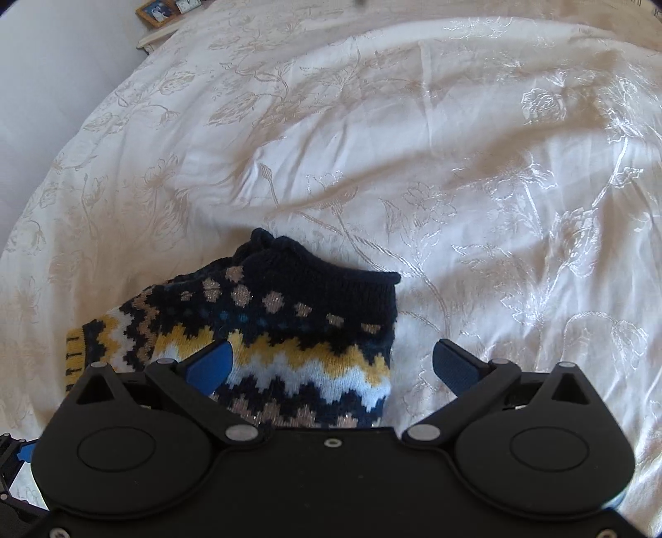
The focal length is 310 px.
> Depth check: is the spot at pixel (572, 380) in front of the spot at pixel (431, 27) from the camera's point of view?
Yes.
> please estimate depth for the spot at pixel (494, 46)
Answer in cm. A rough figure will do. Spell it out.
Twenty-seven centimetres.
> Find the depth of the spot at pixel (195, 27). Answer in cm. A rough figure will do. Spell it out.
Forty-eight centimetres.
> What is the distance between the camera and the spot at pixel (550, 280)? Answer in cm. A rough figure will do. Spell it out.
Sixteen centimetres.
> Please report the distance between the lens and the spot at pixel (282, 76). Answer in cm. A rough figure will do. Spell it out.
Thirty centimetres.
